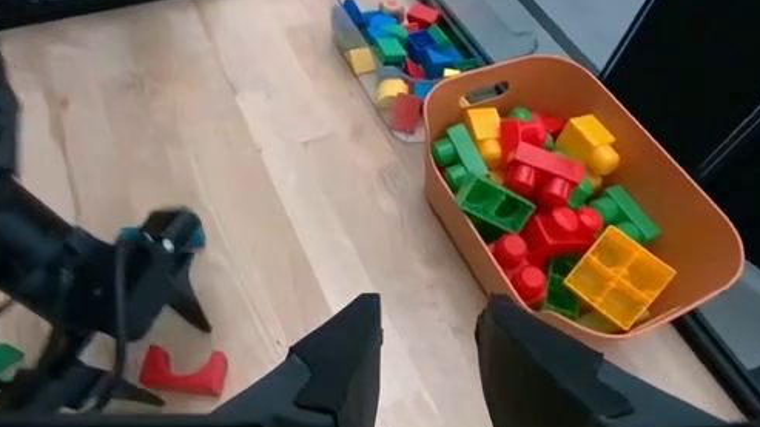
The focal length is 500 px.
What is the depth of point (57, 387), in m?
0.311
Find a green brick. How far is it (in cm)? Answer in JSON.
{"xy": [389, 50], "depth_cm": 61.2}
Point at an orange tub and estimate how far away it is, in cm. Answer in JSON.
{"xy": [554, 85], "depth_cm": 52.0}
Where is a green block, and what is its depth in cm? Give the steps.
Pixel: (492, 204)
Opposite edges: (460, 188), (525, 221)
Size in the image = sqrt((525 - 460)^2 + (221 - 188)^2) = 73 px
Actual size: about 6.6 cm
Distance = focal length * actual size / size in the image = 500 * 6.6 / 73 = 45.2 cm
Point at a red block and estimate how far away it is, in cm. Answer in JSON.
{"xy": [201, 383], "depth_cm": 39.5}
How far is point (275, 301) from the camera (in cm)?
46.5
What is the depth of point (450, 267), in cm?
50.0
